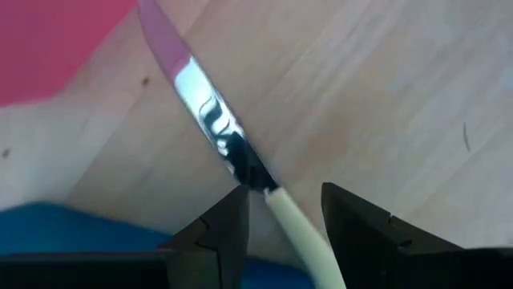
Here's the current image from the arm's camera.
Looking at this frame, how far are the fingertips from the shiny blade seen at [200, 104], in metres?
0.055

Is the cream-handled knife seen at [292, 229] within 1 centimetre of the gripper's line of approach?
No.

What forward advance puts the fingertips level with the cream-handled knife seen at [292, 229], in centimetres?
0.9

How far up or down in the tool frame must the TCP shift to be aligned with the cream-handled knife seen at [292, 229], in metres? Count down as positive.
0.026

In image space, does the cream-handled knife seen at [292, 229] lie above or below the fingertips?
Below.

